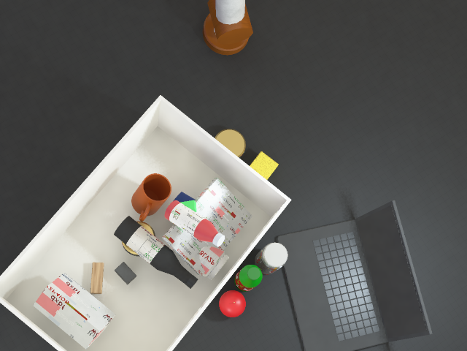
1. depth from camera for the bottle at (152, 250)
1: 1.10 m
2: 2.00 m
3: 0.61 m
2
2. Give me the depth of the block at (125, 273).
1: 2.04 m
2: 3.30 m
1
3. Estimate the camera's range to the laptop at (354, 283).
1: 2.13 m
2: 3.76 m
1
